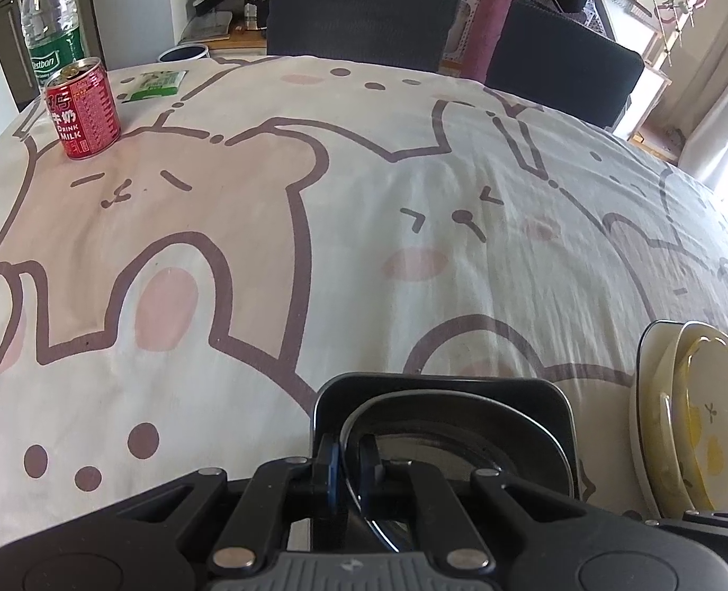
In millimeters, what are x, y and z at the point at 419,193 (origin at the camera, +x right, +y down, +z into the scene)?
(47, -87, 327)

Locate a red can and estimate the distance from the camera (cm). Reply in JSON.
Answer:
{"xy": [83, 116], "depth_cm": 27.4}

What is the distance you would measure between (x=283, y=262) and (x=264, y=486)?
0.199 metres

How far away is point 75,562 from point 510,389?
182mm

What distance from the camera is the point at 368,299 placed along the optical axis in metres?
0.260

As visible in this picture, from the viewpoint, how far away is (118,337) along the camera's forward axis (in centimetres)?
21.7

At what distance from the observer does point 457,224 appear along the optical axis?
0.313m

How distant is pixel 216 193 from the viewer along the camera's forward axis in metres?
0.294

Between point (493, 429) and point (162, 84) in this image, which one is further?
point (162, 84)

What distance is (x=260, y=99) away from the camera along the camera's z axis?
0.382m

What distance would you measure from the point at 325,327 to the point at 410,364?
2.23 inches

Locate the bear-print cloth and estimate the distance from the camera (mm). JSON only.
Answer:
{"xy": [352, 203], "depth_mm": 307}

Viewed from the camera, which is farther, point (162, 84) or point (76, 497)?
point (162, 84)

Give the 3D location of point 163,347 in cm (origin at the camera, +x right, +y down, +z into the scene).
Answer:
(-12.2, 2.9, 21.9)

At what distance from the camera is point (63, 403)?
7.33 inches

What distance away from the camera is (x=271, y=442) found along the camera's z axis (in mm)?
200

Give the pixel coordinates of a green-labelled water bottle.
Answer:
(53, 29)

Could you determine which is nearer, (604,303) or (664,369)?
(664,369)

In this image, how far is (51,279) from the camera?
23.1 cm

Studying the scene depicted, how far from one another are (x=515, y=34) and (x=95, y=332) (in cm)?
100.2
